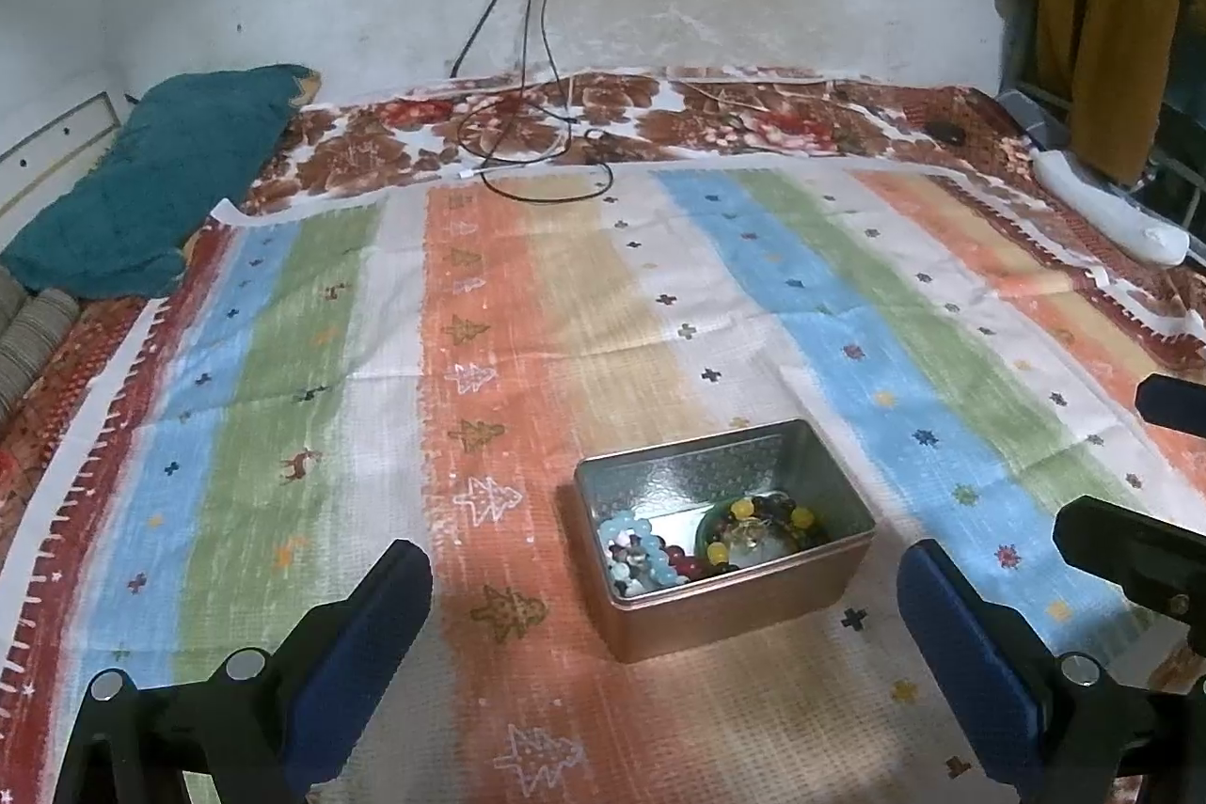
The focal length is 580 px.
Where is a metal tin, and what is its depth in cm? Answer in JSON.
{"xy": [676, 481], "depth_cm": 33.6}
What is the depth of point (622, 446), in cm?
40.1
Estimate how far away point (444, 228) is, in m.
0.63
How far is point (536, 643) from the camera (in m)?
0.28
